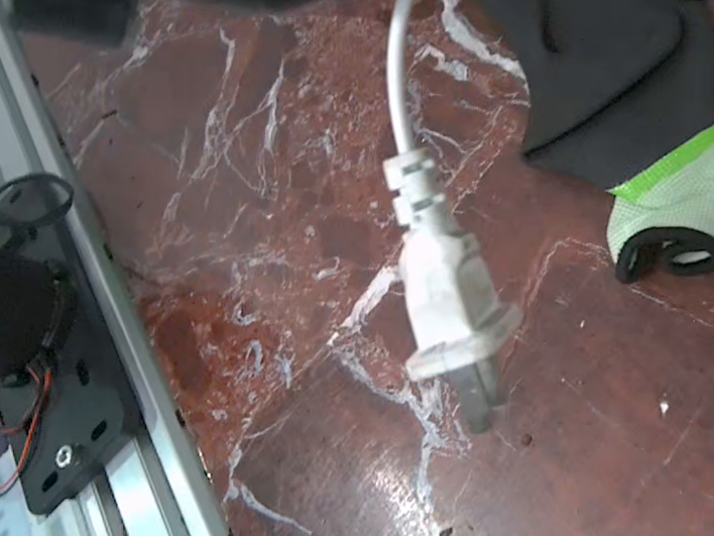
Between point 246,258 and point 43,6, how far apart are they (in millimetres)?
298

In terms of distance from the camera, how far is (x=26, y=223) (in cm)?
46.5

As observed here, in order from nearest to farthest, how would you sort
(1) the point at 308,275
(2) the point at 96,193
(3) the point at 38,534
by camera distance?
(1) the point at 308,275 → (3) the point at 38,534 → (2) the point at 96,193

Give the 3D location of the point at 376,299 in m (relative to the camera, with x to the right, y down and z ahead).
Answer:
(0.012, 0.013, 0.328)

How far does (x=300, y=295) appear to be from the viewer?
1.164 ft

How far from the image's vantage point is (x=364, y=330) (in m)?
0.327

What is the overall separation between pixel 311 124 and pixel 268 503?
0.181 m

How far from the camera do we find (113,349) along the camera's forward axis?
1.339 feet

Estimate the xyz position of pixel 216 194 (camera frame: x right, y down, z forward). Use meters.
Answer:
(-0.074, -0.040, 0.410)

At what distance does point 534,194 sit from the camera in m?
0.297

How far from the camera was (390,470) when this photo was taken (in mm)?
299

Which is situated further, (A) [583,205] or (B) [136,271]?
(B) [136,271]

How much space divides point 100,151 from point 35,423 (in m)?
0.162

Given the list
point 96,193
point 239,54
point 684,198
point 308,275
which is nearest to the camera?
point 684,198

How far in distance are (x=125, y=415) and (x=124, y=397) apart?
11 mm

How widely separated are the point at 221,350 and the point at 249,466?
0.195ft

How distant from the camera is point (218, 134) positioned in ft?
1.389

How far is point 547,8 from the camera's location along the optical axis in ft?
1.003

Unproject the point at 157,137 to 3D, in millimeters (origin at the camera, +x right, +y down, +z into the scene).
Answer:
(-116, -77, 453)

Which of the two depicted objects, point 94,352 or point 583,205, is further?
point 94,352

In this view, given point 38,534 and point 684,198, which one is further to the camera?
point 38,534

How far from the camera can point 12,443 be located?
1.370 ft

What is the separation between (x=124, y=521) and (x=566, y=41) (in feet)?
0.993
